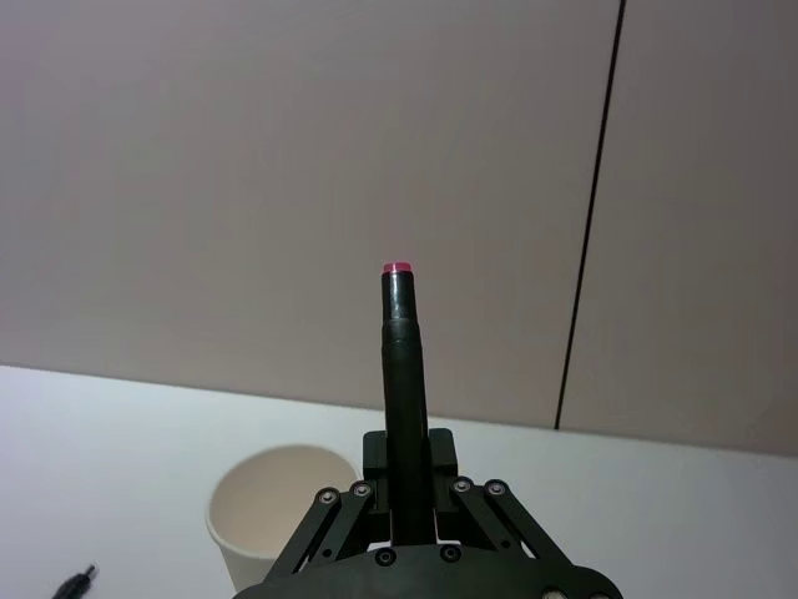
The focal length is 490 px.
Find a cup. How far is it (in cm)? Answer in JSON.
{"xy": [258, 502], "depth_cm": 31.4}
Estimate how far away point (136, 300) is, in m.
0.544
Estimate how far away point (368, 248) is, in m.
0.468
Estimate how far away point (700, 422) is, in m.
0.484
